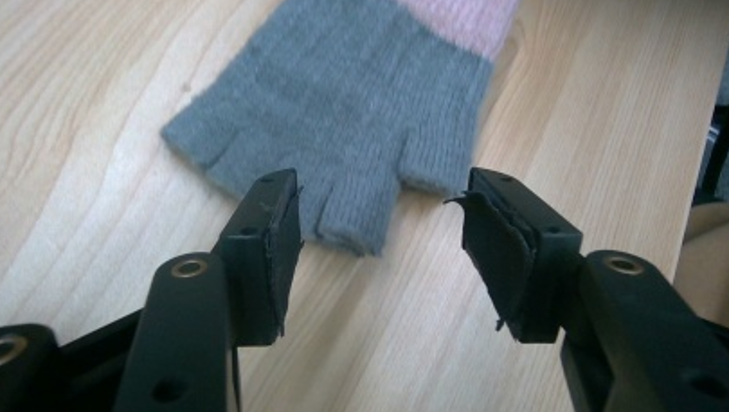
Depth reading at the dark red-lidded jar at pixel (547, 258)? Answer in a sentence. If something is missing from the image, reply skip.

skip

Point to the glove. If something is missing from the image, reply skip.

(346, 99)

